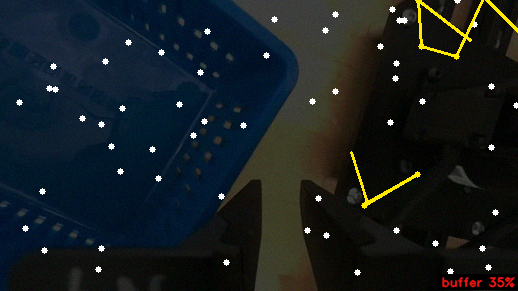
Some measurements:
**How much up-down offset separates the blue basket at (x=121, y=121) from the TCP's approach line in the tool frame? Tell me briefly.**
Approximately 2.1 cm up.

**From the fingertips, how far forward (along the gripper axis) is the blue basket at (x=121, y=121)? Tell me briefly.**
3.1 cm or so.

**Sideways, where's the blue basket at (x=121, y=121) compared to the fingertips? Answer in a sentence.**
That's 8.0 cm left.

